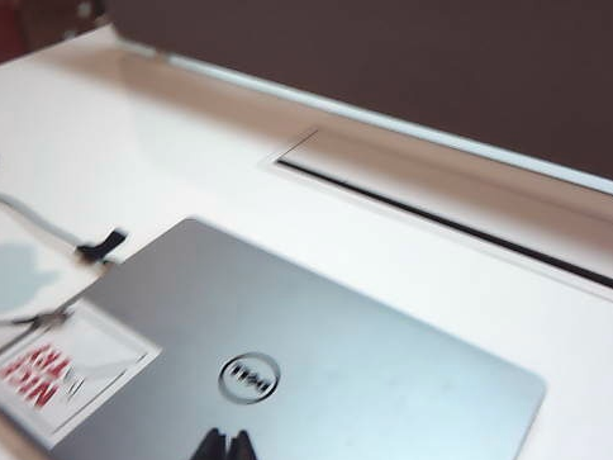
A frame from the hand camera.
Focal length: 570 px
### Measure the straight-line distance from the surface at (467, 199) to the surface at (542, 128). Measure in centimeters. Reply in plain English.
The real-world distance between the surface at (467, 199) and the surface at (542, 128) is approximately 10.0cm.

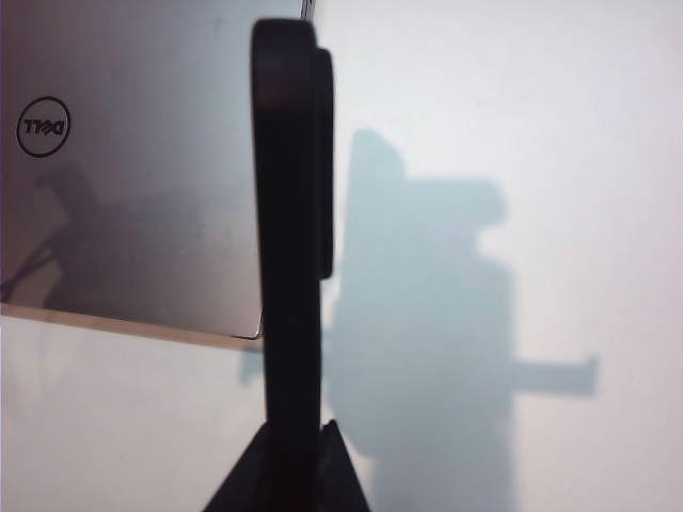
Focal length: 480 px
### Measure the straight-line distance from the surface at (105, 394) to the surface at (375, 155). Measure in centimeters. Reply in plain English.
The real-world distance between the surface at (105, 394) and the surface at (375, 155) is approximately 22.2cm.

